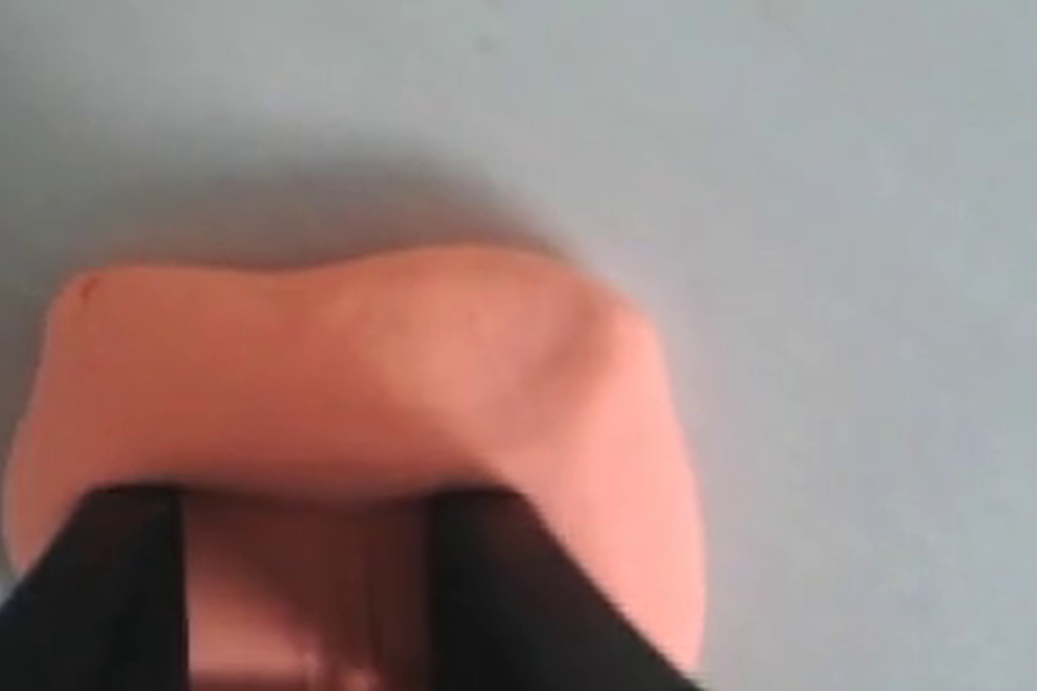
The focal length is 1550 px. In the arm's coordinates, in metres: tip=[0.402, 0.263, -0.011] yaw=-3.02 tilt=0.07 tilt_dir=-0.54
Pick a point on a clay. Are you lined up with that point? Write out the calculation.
Clay: pixel (312, 397)
Spot straight below the gripper: (316, 592)
Gap right in the picture ≈ -0.001 m
Gap up in the picture ≈ 0.018 m
Picture right, in the arm's axes = (cos(yaw), sin(yaw)) = (cos(-3.02), sin(-3.02)) = (-0.993, -0.121)
Picture up, in the arm's axes = (-sin(yaw), cos(yaw)) = (0.121, -0.993)
Move = gap right * picture right + gap up * picture up = -0.001 * (-0.993, -0.121) + 0.018 * (0.121, -0.993) = (0.003, -0.018) m
Target = tip + move = (0.402, 0.263) + (0.003, -0.018) = (0.405, 0.245) m
Length of the move = sqrt(0.003^2 + (-0.018)^2) = 0.018 m
Lined up (within 0.02 m)? 0.018 < 0.02, so yes
